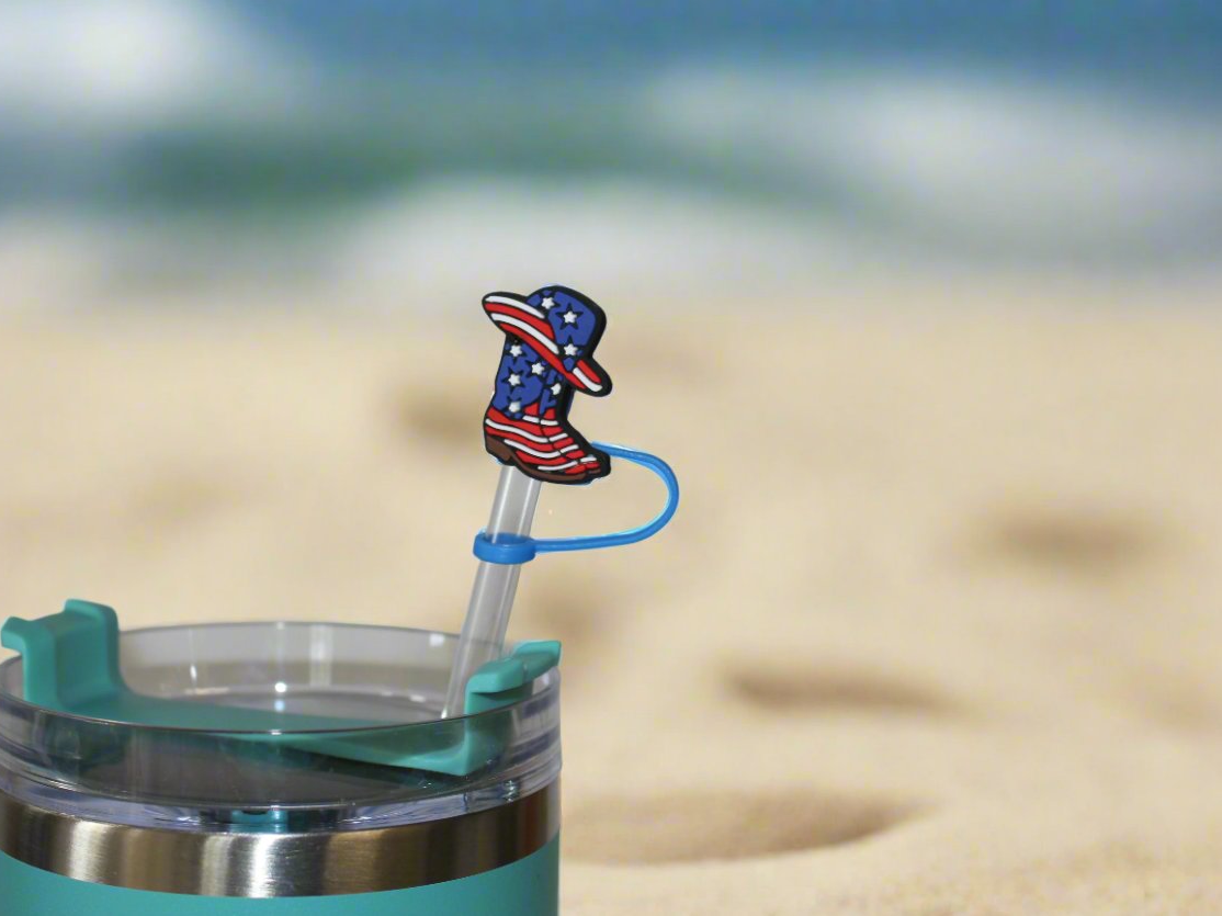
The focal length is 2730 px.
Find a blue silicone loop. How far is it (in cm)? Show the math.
Position in the image: (589, 542)
Edges: (484, 562), (676, 482)
Apparent size = sqrt((676 - 484)^2 + (562 - 482)^2) = 208 px
Actual size ≈ 3.7 cm
Depth = focal length * actual size / apparent size = 2730 * 3.7 / 208 = 48.6 cm
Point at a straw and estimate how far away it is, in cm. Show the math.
Position in the image: (494, 588)
Edges: (457, 714), (523, 475)
Apparent size = sqrt((523 - 457)^2 + (714 - 475)^2) = 248 px
Actual size ≈ 4.5 cm
Depth = focal length * actual size / apparent size = 2730 * 4.5 / 248 = 49.5 cm
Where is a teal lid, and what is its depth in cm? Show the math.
Position in the image: (104, 694)
Edges: (4, 645), (500, 727)
Apparent size = sqrt((500 - 4)^2 + (727 - 645)^2) = 503 px
Actual size ≈ 9.1 cm
Depth = focal length * actual size / apparent size = 2730 * 9.1 / 503 = 49.4 cm
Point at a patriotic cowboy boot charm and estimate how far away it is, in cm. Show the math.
Position in the image: (545, 383)
Edges: (544, 287), (546, 482)
Apparent size = sqrt((546 - 544)^2 + (482 - 287)^2) = 195 px
Actual size ≈ 3.4 cm
Depth = focal length * actual size / apparent size = 2730 * 3.4 / 195 = 47.6 cm
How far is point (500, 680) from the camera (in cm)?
46.9
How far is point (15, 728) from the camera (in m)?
0.47
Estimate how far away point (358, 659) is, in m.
0.53
